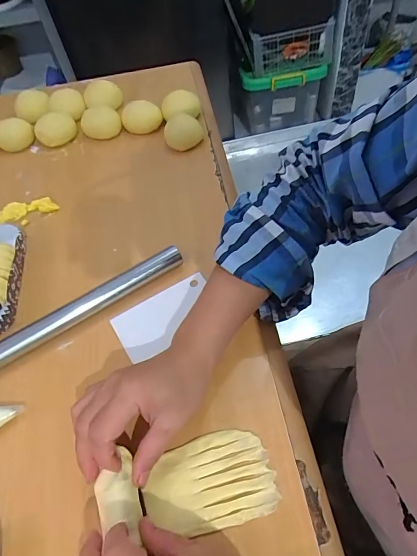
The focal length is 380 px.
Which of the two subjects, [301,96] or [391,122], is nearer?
[391,122]

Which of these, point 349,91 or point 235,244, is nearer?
point 235,244

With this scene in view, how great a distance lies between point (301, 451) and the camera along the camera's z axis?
0.310 m

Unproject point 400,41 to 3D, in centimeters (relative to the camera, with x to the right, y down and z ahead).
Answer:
(93.5, -114.3, 185.9)

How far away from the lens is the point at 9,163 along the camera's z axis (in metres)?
0.603

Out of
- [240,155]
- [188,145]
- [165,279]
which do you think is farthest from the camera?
[240,155]

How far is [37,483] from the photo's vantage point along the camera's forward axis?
0.327 m

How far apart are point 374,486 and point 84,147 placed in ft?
1.899

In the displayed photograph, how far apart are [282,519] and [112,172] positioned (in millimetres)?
469

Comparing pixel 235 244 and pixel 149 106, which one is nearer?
pixel 235 244

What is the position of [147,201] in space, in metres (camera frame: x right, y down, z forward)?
(-0.085, -0.107, 0.546)

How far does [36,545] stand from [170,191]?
427 mm

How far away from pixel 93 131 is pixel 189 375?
46.0cm

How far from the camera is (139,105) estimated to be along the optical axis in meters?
0.586

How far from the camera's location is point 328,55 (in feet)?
5.145

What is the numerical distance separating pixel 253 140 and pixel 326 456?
82.0 cm

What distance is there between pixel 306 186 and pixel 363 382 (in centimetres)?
18.0

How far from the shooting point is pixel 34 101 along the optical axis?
2.131 ft

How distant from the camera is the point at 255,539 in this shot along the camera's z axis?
276 millimetres

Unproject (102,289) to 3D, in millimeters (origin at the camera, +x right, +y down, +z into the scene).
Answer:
(-113, 13, 412)

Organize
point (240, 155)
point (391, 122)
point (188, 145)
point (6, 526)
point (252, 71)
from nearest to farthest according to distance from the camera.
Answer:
1. point (391, 122)
2. point (6, 526)
3. point (188, 145)
4. point (240, 155)
5. point (252, 71)

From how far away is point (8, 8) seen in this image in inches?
59.56

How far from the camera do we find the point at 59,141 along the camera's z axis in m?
0.617
